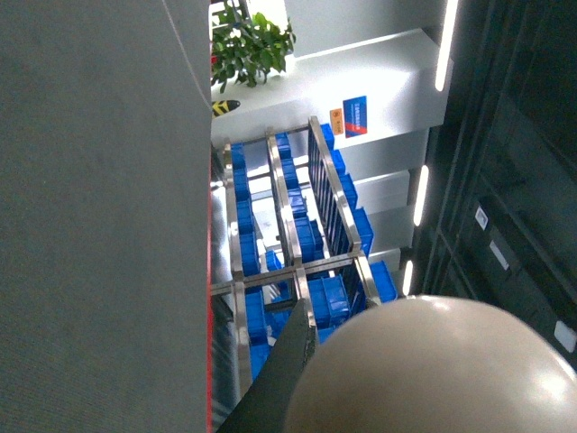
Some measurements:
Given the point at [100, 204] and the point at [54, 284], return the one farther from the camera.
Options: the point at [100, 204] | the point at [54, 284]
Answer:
the point at [100, 204]
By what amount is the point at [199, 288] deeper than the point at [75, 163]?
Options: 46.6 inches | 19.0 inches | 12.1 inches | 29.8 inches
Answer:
12.1 inches
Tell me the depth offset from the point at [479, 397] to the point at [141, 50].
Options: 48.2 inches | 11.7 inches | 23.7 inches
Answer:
23.7 inches
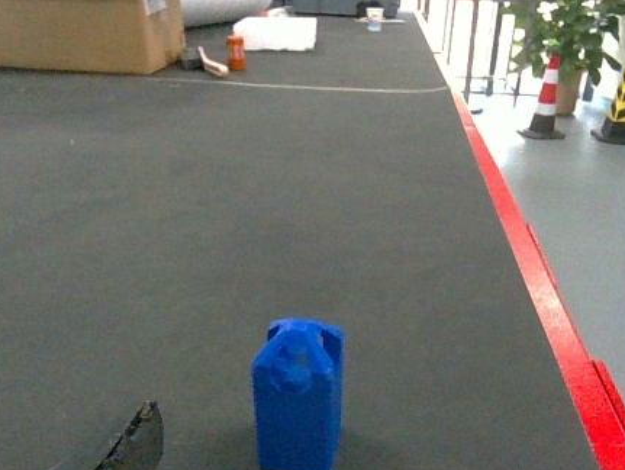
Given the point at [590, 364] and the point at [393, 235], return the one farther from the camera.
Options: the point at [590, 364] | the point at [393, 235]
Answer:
the point at [393, 235]
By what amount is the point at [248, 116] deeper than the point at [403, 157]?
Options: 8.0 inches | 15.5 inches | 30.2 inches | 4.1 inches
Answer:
8.0 inches
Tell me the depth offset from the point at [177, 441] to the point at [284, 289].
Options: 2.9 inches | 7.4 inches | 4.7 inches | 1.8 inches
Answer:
7.4 inches
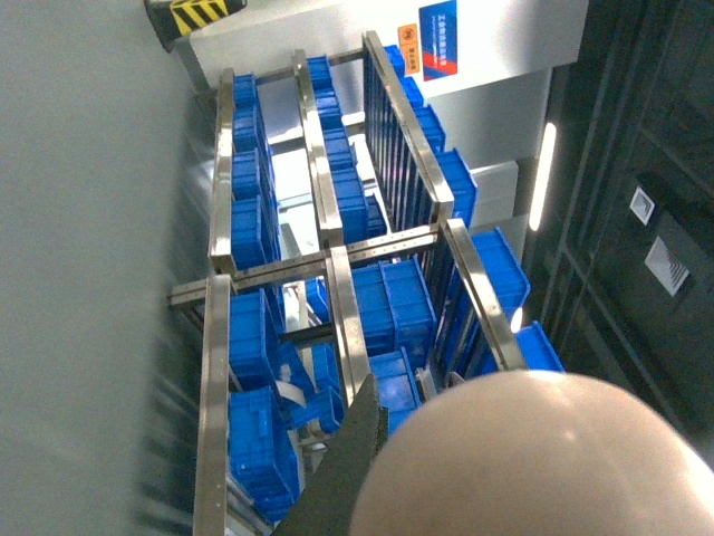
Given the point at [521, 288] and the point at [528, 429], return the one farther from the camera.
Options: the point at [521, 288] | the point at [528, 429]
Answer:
the point at [521, 288]
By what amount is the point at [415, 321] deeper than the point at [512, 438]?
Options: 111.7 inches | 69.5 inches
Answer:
69.5 inches
